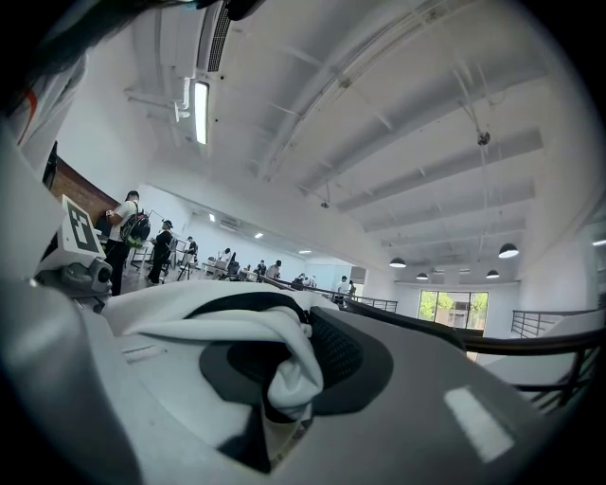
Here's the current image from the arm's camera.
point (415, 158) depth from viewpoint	2.19m
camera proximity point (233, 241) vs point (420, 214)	Point (420, 214)
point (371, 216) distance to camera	4.50m
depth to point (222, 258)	5.54m
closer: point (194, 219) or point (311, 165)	Point (311, 165)
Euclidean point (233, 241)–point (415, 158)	7.45m
